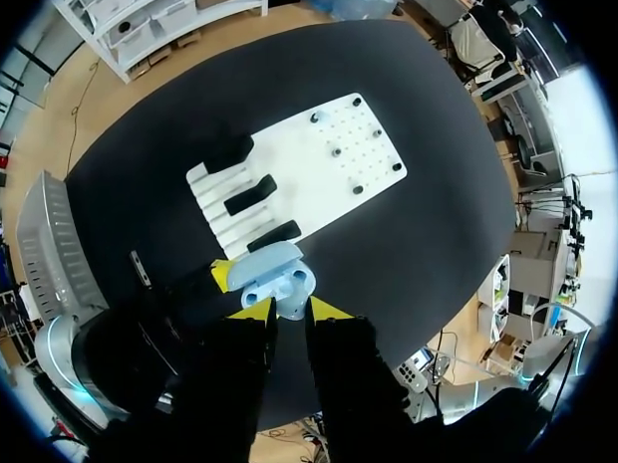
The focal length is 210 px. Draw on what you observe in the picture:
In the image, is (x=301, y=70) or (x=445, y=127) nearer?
(x=301, y=70)

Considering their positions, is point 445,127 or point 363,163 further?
point 445,127

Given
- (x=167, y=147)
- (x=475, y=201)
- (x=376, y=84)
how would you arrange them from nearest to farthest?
(x=167, y=147), (x=376, y=84), (x=475, y=201)

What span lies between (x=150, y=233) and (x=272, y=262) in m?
0.245

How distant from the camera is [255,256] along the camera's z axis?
0.384 ft

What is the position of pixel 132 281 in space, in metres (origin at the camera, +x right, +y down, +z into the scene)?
(-0.276, 0.083, 0.238)

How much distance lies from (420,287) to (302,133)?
12.38 inches

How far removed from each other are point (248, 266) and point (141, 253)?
250mm

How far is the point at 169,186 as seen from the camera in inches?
9.72

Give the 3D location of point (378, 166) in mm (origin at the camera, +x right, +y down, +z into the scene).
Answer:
(104, -96, 293)

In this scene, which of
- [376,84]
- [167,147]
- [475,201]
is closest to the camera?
[167,147]

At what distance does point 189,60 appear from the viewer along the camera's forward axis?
277 millimetres

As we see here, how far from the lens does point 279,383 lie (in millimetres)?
287

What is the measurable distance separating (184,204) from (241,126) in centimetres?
13.6

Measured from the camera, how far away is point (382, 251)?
0.306 m

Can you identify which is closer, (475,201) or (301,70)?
(301,70)

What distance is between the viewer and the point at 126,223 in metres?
0.234

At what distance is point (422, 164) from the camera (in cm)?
31.4

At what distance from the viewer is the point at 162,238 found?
0.814 ft

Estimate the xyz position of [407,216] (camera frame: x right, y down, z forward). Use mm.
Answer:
(157, -23, 312)

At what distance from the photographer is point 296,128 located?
26.9cm

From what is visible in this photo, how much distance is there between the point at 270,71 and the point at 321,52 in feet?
0.347

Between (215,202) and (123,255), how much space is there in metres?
0.188
